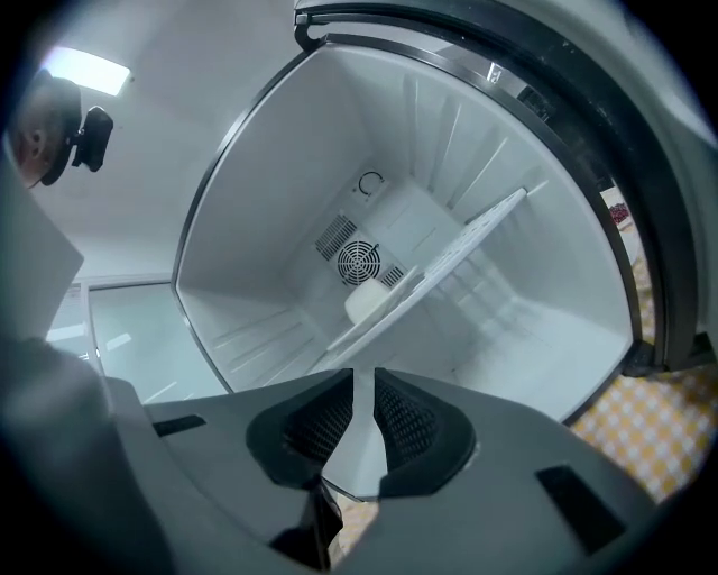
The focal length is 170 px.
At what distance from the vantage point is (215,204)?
0.156 meters

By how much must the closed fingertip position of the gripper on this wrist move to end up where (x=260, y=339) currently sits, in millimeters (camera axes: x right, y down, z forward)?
(-150, 30, 139)

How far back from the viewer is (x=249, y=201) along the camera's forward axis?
0.189 metres

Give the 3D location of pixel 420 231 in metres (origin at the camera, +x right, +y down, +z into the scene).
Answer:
(0.104, -0.094, 0.270)

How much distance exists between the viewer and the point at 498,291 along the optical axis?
0.246 meters

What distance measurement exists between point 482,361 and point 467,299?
0.105 m

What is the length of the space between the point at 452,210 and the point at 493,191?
112mm

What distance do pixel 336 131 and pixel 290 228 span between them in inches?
6.92

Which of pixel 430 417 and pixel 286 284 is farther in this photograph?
pixel 286 284

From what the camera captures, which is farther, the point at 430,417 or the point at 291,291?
the point at 291,291

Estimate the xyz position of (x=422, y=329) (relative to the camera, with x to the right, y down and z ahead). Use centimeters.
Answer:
(11.6, 7.6, 29.5)

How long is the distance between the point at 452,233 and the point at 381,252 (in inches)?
4.92

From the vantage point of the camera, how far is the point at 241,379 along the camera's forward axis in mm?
182

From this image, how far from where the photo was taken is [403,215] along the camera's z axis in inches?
10.80

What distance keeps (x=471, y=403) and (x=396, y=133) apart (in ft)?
0.863

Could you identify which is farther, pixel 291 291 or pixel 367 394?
pixel 291 291

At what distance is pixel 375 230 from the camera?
29.2cm

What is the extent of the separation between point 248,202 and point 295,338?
0.238 metres

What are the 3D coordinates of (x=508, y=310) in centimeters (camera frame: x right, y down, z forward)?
(25.5, 3.9, 23.3)

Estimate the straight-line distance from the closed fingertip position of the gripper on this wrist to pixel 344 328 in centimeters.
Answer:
23.0

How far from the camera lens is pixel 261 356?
0.227 meters

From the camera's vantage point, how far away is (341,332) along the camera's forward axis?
0.338 metres

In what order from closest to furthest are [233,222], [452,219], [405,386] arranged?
[405,386], [233,222], [452,219]

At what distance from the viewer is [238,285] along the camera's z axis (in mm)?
277

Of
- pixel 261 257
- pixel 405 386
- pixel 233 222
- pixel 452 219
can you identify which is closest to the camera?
pixel 405 386

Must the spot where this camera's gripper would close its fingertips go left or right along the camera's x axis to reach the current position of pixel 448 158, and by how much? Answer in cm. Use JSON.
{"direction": "right", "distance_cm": 10.0}

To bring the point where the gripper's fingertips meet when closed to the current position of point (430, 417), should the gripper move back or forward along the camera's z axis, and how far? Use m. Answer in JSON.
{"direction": "back", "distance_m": 0.044}
